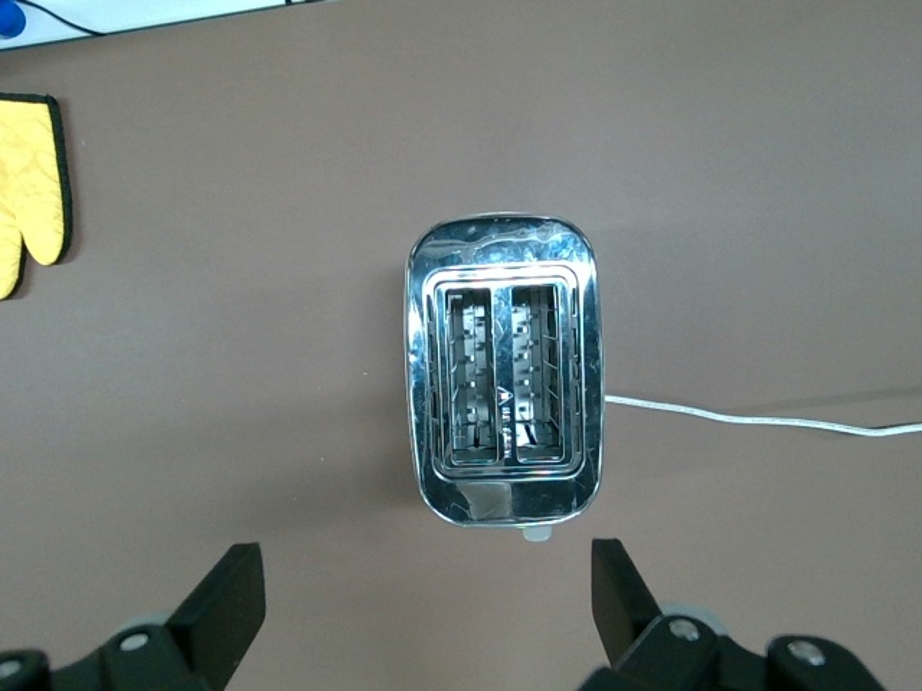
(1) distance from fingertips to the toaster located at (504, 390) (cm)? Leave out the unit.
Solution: 27.4
